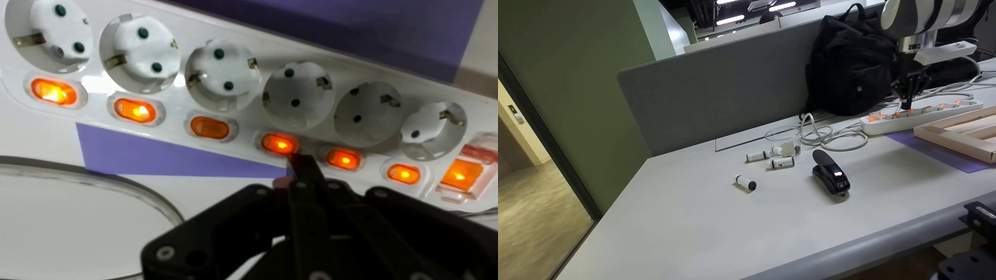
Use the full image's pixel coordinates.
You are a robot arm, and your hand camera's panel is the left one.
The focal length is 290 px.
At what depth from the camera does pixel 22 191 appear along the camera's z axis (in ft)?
0.705

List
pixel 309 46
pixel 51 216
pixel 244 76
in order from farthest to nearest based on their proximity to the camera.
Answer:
pixel 51 216 > pixel 244 76 > pixel 309 46

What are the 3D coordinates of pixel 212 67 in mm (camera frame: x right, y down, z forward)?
(-22, -42, 163)

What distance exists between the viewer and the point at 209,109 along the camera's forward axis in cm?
15.7

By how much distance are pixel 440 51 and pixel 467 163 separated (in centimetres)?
7.5

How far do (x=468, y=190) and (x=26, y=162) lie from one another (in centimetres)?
31.0

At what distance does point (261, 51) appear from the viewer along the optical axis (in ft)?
0.472

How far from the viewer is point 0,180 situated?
210 millimetres

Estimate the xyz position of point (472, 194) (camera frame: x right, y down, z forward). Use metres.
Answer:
(0.148, 0.035, 0.191)

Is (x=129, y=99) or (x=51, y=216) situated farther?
(x=51, y=216)

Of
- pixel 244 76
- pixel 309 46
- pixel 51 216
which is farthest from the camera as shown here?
pixel 51 216

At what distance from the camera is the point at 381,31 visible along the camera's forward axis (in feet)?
0.590

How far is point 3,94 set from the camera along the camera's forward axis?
0.185m

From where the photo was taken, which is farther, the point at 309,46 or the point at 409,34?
the point at 409,34

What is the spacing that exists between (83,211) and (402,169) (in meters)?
0.235

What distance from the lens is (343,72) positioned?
0.150 m

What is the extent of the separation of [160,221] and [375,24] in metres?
0.213

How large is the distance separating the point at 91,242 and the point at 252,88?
19.7cm

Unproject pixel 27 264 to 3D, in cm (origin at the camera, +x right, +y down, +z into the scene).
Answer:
(-19.7, 10.9, 25.3)

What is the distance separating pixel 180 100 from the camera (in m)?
0.155

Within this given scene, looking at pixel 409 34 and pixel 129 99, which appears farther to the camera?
pixel 409 34

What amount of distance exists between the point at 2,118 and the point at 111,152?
72 mm

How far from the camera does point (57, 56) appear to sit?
0.510ft
